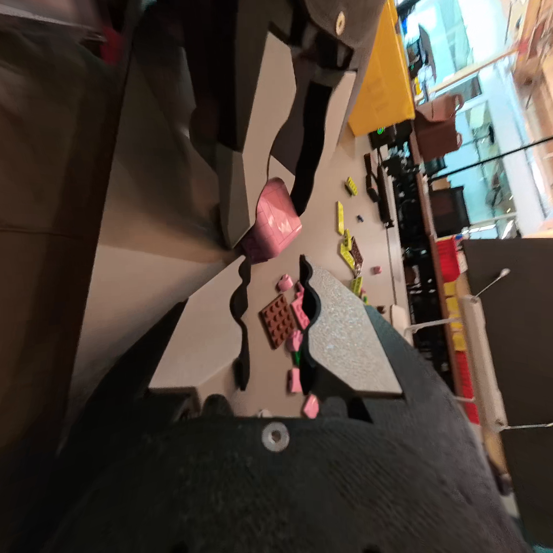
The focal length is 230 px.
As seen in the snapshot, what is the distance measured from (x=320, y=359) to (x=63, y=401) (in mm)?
94

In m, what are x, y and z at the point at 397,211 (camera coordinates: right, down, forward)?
(0.993, -0.533, 1.911)

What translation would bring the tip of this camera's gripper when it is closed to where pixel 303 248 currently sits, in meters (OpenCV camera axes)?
(0.027, -0.014, 0.082)

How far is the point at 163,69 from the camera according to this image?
5.35 inches

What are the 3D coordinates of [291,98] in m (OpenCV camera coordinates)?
(0.007, -0.081, 0.106)

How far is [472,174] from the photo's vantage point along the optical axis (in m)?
4.75

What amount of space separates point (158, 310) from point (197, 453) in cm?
8.1

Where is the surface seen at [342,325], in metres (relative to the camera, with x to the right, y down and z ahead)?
(0.024, 0.018, 0.083)

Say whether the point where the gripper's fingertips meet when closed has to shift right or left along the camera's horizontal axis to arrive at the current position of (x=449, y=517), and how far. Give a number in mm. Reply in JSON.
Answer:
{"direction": "right", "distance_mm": 30}

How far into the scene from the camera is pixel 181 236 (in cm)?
13.0

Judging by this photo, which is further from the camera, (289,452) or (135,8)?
(135,8)

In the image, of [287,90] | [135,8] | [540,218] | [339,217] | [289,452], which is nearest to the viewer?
[289,452]

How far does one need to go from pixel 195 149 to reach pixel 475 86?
7652 millimetres

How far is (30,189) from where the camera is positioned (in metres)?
0.09

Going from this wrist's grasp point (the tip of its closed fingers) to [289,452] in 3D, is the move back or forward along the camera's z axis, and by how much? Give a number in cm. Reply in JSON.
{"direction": "back", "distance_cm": 10.5}

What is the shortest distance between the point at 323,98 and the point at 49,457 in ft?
0.64

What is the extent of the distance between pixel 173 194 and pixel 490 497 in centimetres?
15.7

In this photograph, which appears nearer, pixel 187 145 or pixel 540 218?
pixel 187 145

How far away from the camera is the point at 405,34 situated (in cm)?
396.9

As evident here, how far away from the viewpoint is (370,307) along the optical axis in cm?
9.0

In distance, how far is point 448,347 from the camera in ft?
4.87

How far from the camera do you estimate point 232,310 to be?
0.09 meters

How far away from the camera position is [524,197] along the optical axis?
4602mm

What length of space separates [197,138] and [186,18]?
0.05m

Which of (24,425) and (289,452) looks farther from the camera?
(24,425)

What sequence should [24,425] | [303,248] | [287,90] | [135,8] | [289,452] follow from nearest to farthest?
[289,452] < [24,425] < [287,90] < [135,8] < [303,248]

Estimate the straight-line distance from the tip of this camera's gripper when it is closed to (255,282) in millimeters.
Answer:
31
